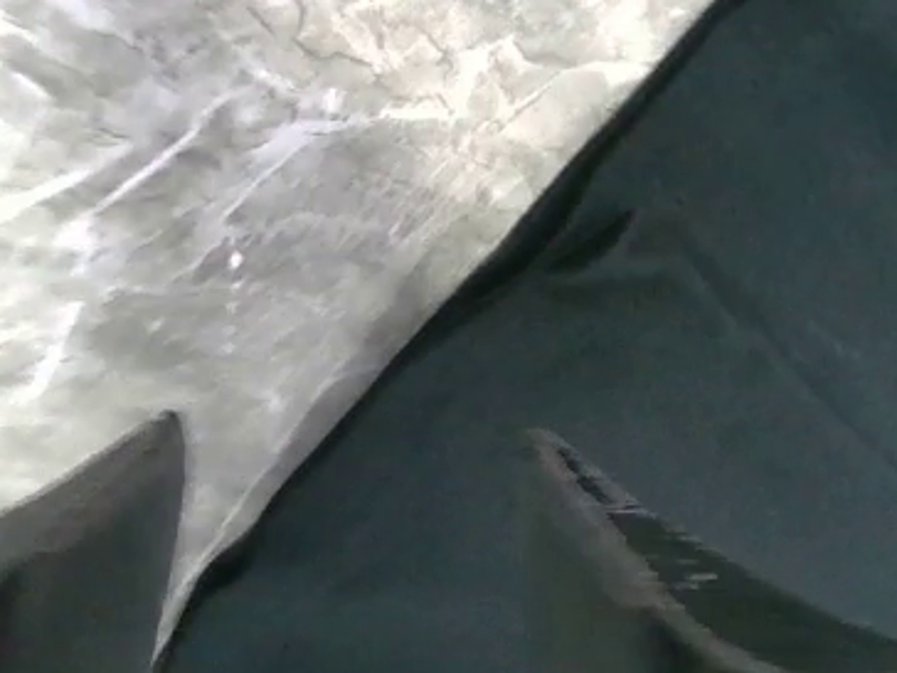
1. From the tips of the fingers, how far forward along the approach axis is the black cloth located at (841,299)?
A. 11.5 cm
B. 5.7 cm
B.
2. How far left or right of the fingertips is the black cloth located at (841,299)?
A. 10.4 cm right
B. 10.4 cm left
A.
